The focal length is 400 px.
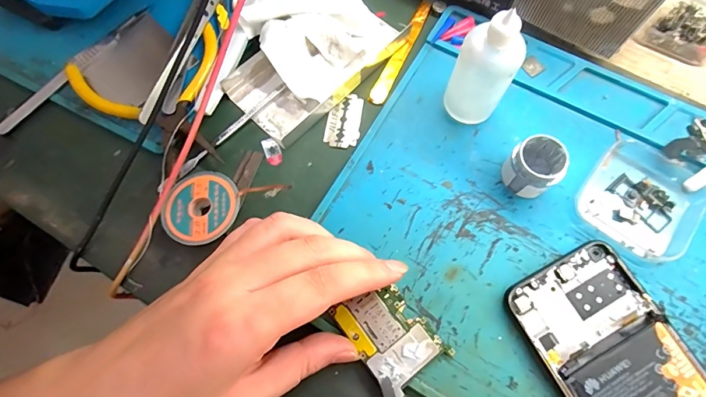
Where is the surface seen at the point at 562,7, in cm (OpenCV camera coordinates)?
(14.2, -13.0, 26.0)

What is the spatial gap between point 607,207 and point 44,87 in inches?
14.92

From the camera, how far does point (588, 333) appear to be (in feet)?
0.714

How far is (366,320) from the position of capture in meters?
0.223

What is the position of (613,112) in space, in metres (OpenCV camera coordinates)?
(0.181, -0.060, 0.267)

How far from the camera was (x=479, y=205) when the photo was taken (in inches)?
9.74

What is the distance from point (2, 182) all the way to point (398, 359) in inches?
10.50

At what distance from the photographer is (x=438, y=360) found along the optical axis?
0.219m

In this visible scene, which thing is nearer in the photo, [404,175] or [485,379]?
[485,379]

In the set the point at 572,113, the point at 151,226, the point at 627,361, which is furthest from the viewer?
the point at 572,113

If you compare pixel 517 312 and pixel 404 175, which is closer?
pixel 517 312

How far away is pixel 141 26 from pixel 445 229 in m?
0.270

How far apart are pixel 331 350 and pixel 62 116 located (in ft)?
0.785

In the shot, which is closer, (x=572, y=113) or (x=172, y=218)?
(x=172, y=218)

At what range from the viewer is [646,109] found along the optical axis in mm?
265

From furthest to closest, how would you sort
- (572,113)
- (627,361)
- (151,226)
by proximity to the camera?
(572,113), (151,226), (627,361)

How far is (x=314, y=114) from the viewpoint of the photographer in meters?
0.270

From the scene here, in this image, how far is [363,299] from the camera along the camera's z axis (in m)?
0.228

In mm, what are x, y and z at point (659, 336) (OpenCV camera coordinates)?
(166, 75, 212)

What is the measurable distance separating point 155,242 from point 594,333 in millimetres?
257

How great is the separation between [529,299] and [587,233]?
0.058 m

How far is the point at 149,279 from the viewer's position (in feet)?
0.791

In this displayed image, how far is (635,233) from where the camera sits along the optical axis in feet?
0.775
